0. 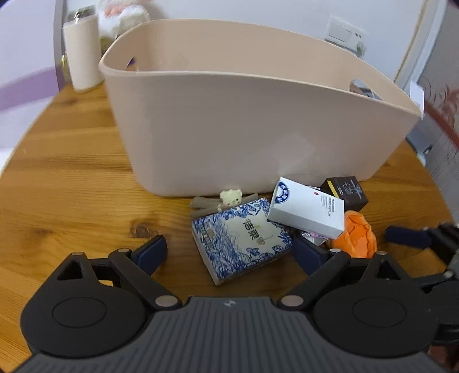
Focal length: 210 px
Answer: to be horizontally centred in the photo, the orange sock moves left.
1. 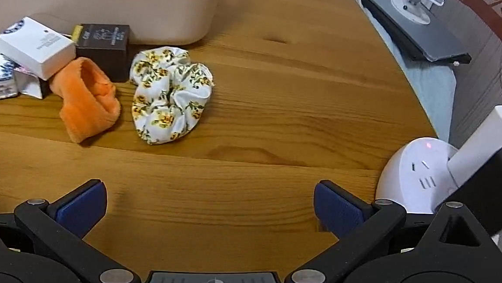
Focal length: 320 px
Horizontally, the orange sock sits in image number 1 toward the left.
